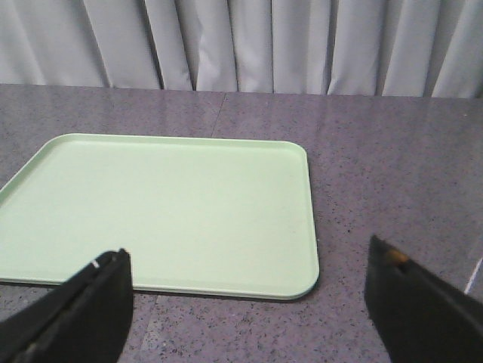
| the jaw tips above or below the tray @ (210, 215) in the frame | below |
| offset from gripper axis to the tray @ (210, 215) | left by 3.8 cm; down by 12.5 cm |
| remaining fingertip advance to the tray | 28.3 cm |
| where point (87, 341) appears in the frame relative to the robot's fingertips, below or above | below |
